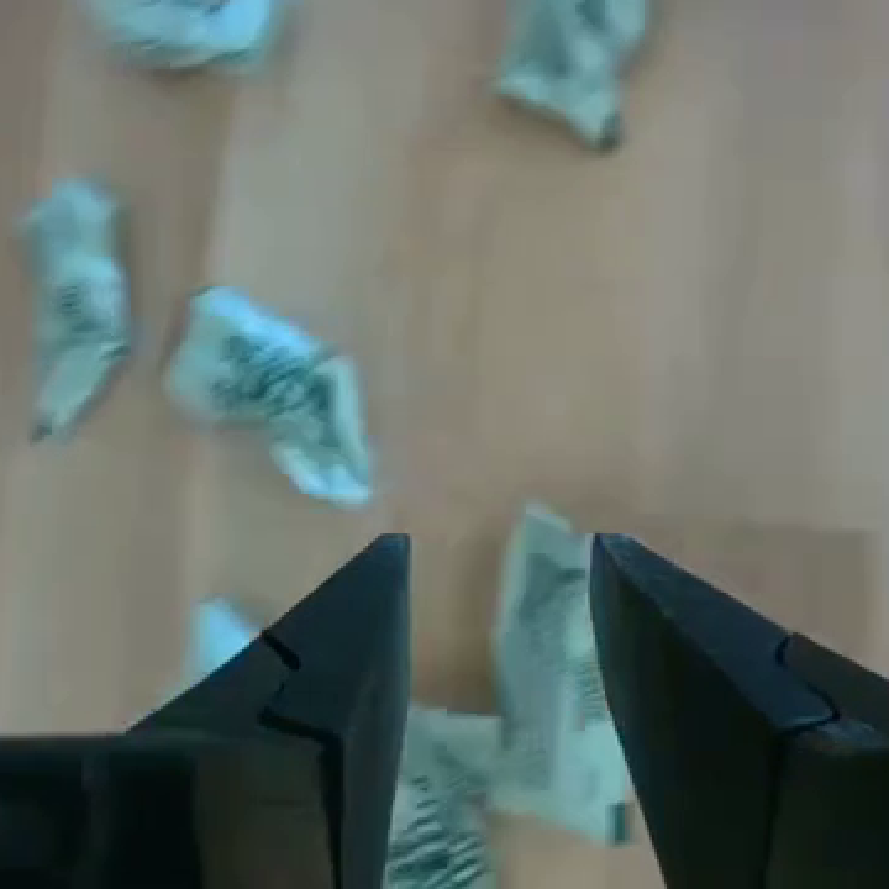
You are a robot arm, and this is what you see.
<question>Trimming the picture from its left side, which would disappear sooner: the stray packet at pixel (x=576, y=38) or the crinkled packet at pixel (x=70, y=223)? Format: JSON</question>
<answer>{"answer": "the crinkled packet"}</answer>
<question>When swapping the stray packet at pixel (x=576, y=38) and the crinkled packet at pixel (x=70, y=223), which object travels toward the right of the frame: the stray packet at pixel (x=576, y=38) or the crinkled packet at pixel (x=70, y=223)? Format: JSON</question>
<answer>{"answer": "the crinkled packet"}</answer>
